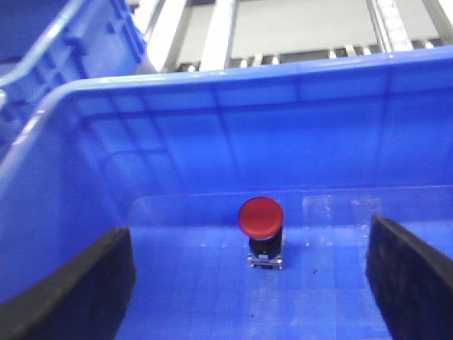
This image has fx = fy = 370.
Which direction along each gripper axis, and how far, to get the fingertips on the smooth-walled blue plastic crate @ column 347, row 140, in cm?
Shift 9.2 centimeters right, 4.1 centimeters down and 21.9 centimeters forward.
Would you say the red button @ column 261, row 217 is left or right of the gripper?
Right.
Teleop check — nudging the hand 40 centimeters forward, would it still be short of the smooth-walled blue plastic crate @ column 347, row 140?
Nope.
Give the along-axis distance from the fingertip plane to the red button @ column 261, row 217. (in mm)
That'd be 167 millimeters.
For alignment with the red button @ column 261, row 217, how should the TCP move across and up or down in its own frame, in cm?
To center the red button @ column 261, row 217 on the tool axis, the gripper moves 1.3 centimeters right and 8.9 centimeters down.
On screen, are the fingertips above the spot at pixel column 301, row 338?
Yep.
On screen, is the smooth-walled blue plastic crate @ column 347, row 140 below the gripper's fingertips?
Nope.
